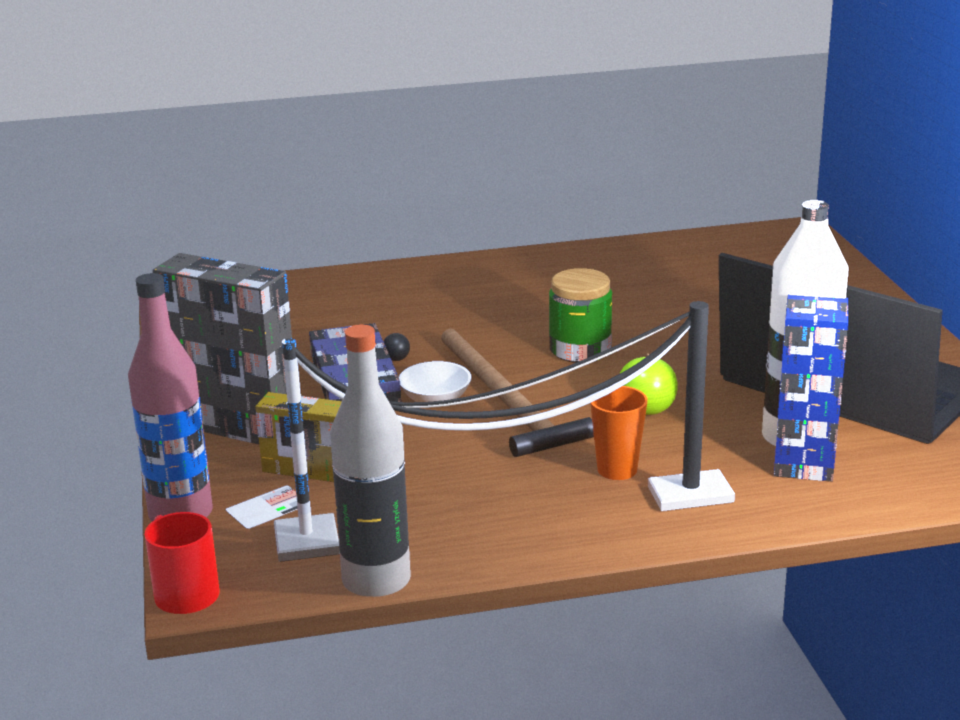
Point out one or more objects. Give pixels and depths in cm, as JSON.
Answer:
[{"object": "mug", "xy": [182, 562], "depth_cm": 158.7}, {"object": "card", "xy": [265, 507], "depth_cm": 180.0}]

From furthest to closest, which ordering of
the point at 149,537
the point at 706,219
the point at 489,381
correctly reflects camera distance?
the point at 706,219
the point at 489,381
the point at 149,537

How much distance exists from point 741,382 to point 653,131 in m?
3.797

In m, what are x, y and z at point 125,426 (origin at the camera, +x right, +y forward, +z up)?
(-0.884, 3.768, -0.166)

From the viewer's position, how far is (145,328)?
5.508 ft

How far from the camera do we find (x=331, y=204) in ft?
16.778

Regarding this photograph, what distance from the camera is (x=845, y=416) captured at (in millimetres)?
1956

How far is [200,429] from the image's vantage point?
5.722ft

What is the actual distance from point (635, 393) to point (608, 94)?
14.680 feet

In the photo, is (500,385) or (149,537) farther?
(500,385)

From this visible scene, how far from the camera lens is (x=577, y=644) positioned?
2.944m

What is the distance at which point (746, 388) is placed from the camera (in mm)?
2040

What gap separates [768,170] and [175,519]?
157.26 inches

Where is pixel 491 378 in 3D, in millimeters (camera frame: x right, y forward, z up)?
(15, 2036, -25)

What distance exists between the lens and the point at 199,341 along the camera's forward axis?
74.95 inches

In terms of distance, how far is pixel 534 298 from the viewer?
2317mm

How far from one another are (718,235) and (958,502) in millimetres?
854

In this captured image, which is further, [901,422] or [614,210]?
[614,210]
